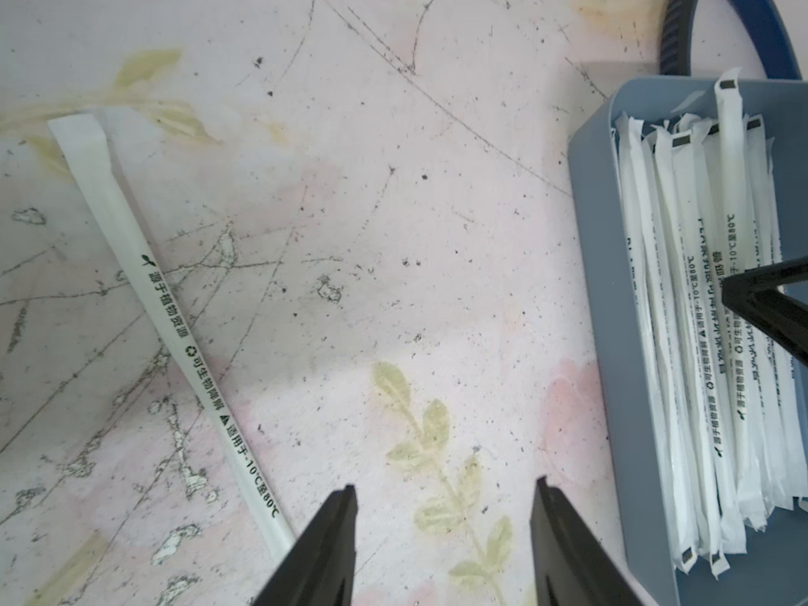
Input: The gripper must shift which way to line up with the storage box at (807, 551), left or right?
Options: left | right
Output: right
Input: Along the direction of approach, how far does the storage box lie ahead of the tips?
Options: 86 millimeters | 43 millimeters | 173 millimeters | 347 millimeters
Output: 86 millimeters
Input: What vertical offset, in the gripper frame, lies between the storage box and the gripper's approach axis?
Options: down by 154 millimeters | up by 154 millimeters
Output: down by 154 millimeters
